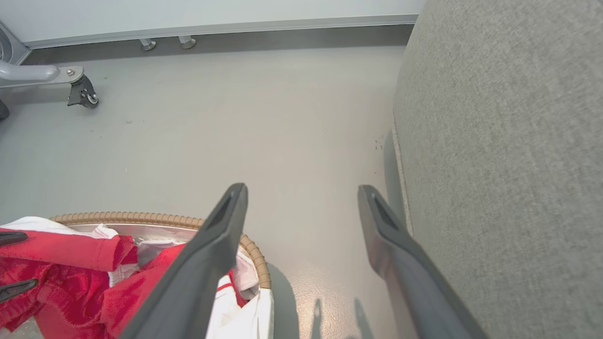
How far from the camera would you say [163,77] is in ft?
2.51

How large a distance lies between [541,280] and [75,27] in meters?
1.03

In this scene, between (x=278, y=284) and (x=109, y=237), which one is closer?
(x=109, y=237)

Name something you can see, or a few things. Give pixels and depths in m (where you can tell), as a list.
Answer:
- seat (524, 136): 0.152 m
- basket (157, 216)
- black caster (82, 93): 0.687 m
- clothing (59, 255): 0.267 m

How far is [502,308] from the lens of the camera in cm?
14.9

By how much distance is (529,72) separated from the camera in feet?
0.52

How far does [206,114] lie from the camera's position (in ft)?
2.17

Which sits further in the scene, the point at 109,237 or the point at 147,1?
the point at 147,1

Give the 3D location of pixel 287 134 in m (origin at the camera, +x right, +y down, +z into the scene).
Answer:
(-0.029, -0.071, 0.595)

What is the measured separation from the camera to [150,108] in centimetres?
69.7

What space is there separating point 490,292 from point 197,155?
0.55m

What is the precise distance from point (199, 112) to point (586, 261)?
0.68 m

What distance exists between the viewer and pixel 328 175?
0.52 meters

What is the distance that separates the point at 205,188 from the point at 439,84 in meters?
0.43

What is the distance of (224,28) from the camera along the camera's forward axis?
2.372ft

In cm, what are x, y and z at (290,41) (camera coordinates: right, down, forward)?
(-3.1, -34.5, 79.1)

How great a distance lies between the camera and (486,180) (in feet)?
0.57
